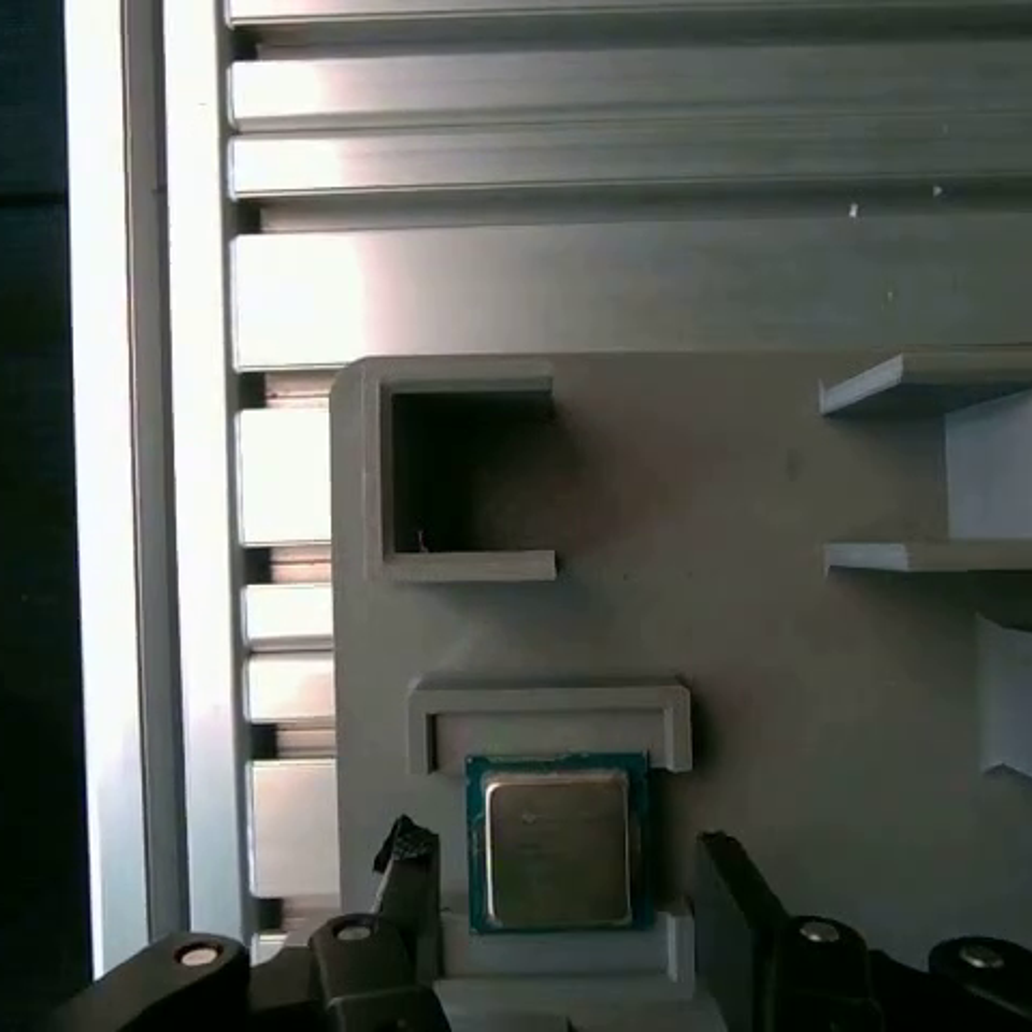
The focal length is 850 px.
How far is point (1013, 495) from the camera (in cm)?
16.2
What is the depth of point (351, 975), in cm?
10.1
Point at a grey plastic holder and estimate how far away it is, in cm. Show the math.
Pixel: (1005, 409)
Edge pixels: (951, 354), (957, 571)
Span in the image = sqrt((957 - 951)**2 + (571 - 354)**2) = 217 px
Physical span ~ 3.8 cm
Depth = focal length * physical span / span in the image = 850 * 3.8 / 217 = 14.9 cm
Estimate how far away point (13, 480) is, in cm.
105.2
